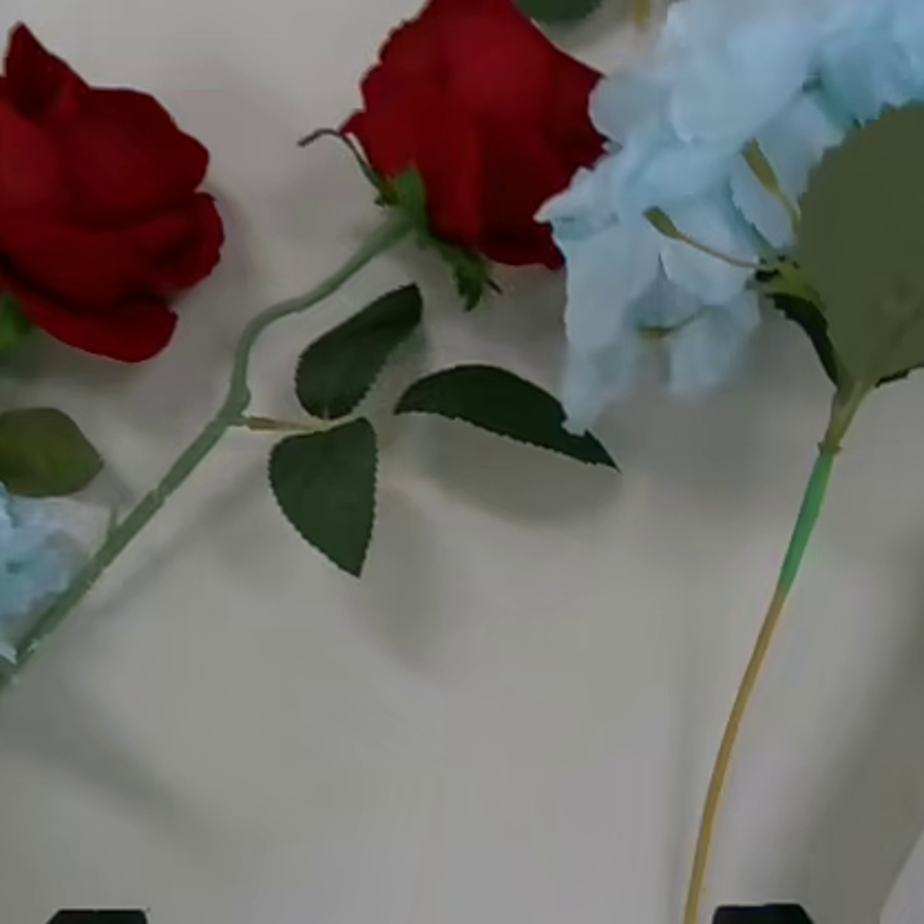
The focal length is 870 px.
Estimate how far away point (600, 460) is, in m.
0.26
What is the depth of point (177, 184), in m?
0.27
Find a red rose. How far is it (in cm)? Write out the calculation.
Position in the image: (474, 127)
Opposite edges: (424, 203), (568, 56)
Size in pixels = √((568 − 424)² + (203 − 56)²) = 206 px
Actual size ≈ 5.6 cm
Distance from the camera = focal length × actual size / size in pixels = 870 × 5.6 / 206 = 23.7 cm
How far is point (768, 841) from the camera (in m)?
0.25
